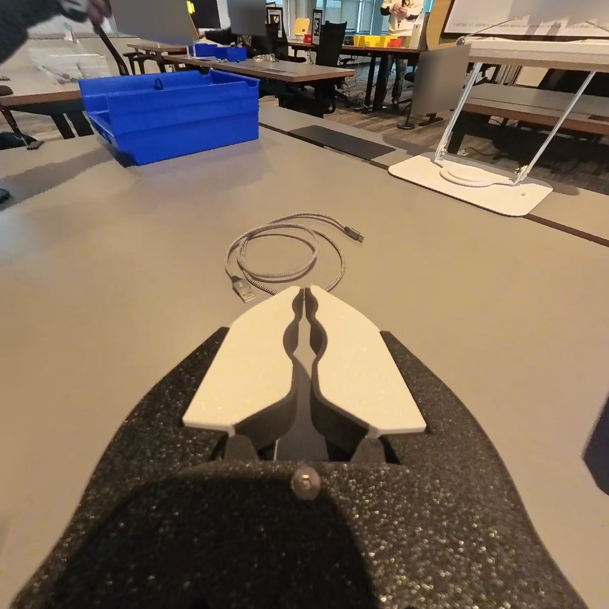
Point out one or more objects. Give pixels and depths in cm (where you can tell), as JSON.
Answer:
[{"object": "braided grey usb cable", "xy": [290, 257]}, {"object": "dark mat", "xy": [343, 141], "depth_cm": 57.5}, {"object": "smaller connector", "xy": [354, 233], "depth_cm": 31.1}, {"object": "bench", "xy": [428, 313], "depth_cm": 23.4}, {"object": "blue bin", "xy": [184, 115], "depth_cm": 46.3}]

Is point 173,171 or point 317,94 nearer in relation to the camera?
point 173,171

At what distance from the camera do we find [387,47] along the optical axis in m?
3.468

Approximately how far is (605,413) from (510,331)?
0.242 ft

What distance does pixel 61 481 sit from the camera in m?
0.146

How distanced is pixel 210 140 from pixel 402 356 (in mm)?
604

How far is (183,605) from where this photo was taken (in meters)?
0.036

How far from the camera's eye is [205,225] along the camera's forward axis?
0.333 m

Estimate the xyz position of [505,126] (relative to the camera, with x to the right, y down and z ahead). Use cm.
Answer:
(106.0, -94.0, 134.8)

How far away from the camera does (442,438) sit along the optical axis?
0.060 metres

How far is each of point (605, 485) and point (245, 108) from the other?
696 millimetres

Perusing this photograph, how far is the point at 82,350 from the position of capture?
0.671 ft

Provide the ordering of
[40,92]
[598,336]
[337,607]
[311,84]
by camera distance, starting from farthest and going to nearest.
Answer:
[311,84], [40,92], [598,336], [337,607]

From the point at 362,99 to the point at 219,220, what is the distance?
223.10 inches

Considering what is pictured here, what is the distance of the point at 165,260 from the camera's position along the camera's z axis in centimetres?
28.3

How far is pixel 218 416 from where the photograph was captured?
64mm

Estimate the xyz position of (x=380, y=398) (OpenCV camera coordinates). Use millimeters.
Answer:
(20, 25, 69)

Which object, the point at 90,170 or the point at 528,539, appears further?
the point at 90,170
